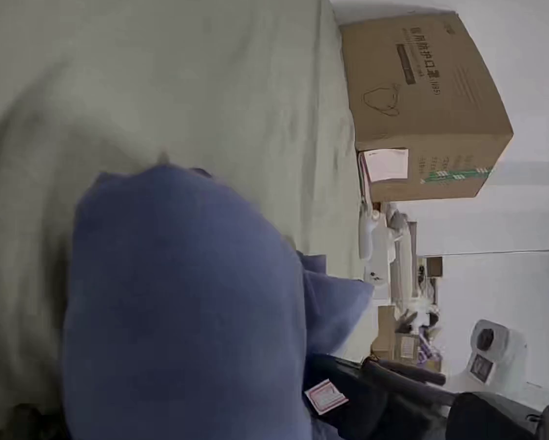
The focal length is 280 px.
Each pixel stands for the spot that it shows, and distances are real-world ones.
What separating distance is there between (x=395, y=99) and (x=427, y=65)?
0.199 m

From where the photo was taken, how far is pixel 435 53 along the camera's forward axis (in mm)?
750

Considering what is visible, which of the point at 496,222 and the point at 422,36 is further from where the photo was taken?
the point at 496,222

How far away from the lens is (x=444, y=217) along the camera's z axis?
2.647 metres

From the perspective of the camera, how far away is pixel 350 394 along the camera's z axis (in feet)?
0.427

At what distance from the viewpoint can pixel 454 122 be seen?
2.208 ft

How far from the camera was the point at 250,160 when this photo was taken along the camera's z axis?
0.165m

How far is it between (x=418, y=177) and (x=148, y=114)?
3.316 feet

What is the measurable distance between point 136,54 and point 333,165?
340 mm

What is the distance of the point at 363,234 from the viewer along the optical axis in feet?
2.191

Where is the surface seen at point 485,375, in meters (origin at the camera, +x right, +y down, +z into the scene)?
(0.130, 0.090, 0.117)

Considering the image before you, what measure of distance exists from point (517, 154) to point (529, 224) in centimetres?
133.0

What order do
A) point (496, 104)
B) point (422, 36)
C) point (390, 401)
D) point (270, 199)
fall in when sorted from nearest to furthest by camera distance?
point (390, 401)
point (270, 199)
point (496, 104)
point (422, 36)

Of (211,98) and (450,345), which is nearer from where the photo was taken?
(211,98)

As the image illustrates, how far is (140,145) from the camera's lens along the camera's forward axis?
0.301ft

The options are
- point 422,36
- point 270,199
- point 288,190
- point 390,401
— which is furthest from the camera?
point 422,36

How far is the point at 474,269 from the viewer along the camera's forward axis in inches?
96.05

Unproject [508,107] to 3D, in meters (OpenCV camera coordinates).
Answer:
(1.287, -0.711, 1.130)

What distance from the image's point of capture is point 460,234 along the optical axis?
2.537 meters

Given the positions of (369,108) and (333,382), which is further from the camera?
(369,108)

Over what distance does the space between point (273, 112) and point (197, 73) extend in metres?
0.091

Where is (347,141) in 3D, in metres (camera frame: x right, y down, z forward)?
(0.157, -0.176, 0.591)

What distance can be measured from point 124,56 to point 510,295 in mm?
3451
